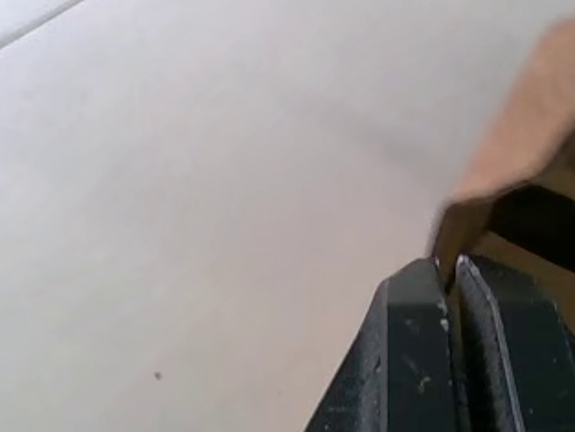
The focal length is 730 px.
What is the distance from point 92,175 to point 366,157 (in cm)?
8.8

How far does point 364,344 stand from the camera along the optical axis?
0.075 meters

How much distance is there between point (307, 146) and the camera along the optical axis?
0.248 m

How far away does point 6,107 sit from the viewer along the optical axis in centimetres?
24.8

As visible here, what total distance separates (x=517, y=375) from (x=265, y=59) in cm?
22.9

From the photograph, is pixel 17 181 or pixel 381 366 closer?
pixel 381 366

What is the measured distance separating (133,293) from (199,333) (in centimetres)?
2.2

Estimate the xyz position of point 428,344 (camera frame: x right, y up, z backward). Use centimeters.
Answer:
(1.4, -1.2, -6.9)

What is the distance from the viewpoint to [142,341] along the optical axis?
19.2 cm

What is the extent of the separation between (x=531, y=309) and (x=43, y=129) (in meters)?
0.203

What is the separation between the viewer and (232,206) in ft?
0.746

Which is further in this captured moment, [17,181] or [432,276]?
[17,181]

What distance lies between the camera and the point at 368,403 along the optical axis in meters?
0.066

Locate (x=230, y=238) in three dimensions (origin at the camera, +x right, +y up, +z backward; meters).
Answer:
(-0.016, -0.007, -0.218)

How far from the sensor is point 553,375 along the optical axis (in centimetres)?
6.4

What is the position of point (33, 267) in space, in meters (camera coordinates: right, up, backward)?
(-0.068, -0.014, -0.206)

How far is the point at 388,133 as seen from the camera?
0.832ft

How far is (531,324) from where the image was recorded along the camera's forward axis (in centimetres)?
7.0

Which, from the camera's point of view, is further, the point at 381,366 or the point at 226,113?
the point at 226,113

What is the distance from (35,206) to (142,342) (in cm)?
5.8

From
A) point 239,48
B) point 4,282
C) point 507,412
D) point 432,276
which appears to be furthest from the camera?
point 239,48

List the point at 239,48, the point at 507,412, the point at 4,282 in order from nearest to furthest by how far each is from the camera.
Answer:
1. the point at 507,412
2. the point at 4,282
3. the point at 239,48

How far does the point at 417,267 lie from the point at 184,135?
6.67 inches
